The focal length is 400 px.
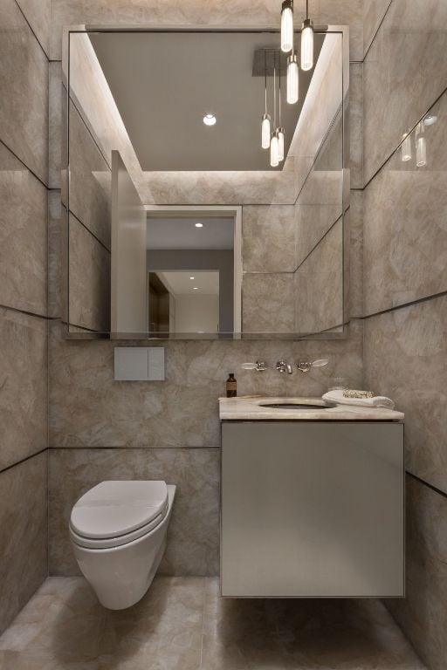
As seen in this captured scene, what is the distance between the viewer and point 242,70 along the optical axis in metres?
1.69

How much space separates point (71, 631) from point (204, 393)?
965 mm

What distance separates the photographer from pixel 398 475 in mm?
1204

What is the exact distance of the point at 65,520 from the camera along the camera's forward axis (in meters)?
1.73

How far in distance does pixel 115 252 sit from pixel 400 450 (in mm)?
1339

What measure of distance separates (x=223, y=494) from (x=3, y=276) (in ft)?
3.45

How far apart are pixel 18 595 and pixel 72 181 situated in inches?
64.9

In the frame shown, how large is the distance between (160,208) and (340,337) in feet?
3.14

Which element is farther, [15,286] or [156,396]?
[156,396]

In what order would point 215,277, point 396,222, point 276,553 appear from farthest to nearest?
point 215,277 → point 396,222 → point 276,553

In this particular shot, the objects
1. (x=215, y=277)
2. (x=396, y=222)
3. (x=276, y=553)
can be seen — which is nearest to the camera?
(x=276, y=553)

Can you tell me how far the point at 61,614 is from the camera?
147cm

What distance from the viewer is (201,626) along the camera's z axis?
1.41 metres

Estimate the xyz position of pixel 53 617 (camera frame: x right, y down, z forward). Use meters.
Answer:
(-0.62, 1.03, 1.45)

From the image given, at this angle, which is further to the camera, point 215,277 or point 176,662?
point 215,277

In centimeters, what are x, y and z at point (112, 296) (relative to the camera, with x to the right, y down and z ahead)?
(-48, -17, 173)

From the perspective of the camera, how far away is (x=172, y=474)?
5.69 ft

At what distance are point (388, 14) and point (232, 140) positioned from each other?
2.39ft

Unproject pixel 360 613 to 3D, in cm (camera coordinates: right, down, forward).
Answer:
(51, 104, 149)

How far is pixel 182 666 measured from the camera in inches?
48.4

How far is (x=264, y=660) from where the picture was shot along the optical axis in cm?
126

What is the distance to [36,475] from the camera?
1616 millimetres

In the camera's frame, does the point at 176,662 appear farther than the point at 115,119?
No
